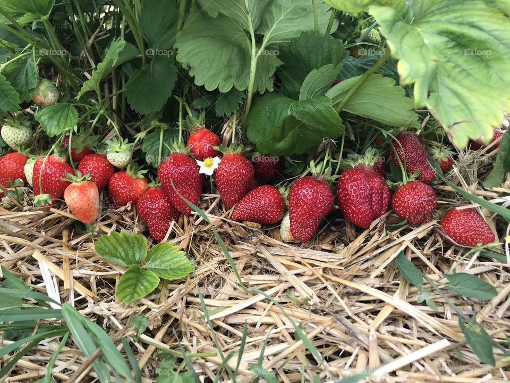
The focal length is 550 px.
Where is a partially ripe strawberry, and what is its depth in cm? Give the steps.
Pixel: (308, 206)
Endpoints: (299, 241), (315, 177)
Span in pixels = √((315 − 299)² + (241 − 177)²) = 66 px
Real span ≈ 4.5 cm
Distance from the camera = focal length × real span ÷ span in pixels = 550 × 4.5 ÷ 66 = 37.5 cm
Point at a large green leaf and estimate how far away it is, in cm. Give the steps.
Pixel: (291, 124)
Endpoints: (247, 127), (341, 120)
Span in pixels = √((341 − 247)² + (127 − 120)²) = 94 px
Real span ≈ 6.2 cm
Distance from the camera = focal length × real span ÷ span in pixels = 550 × 6.2 ÷ 94 = 36.3 cm
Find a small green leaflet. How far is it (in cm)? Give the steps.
Pixel: (470, 286)
Endpoints: (444, 277), (497, 294)
Span in pixels = √((497 − 444)² + (294 − 277)²) = 56 px
Real span ≈ 3.3 cm
Distance from the camera = focal length × real span ÷ span in pixels = 550 × 3.3 ÷ 56 = 32.4 cm
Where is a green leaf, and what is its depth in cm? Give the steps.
Pixel: (221, 53)
Endpoints: (183, 28), (271, 86)
Span in pixels = √((271 − 183)² + (86 − 28)²) = 105 px
Real span ≈ 7.5 cm
Distance from the camera = focal length × real span ÷ span in pixels = 550 × 7.5 ÷ 105 = 39.3 cm
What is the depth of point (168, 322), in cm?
33.6
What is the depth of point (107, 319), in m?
0.336
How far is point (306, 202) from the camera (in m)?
0.363
